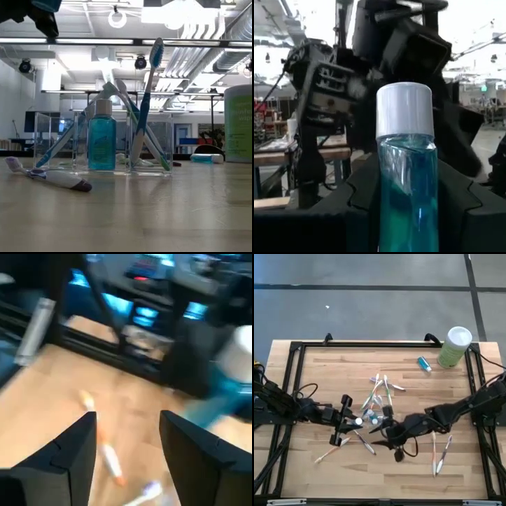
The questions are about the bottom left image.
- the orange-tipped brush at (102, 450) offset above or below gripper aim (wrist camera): down 185 mm
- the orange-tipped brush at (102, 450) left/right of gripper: left
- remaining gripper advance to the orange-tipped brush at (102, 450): 212 mm
